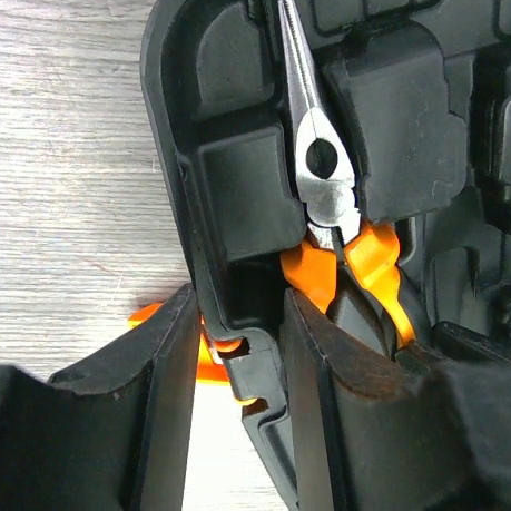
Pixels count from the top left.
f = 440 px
Someone facing the camera is told to glance toward the black tool case near (464, 81). With 12 o'clock straight ahead, should they glance nearer 3 o'clock or 9 o'clock?
A. 9 o'clock B. 3 o'clock
A.
Should the camera pan left to bring the pliers near (338, 235) to the centre of the shot?
A. yes B. no
B.
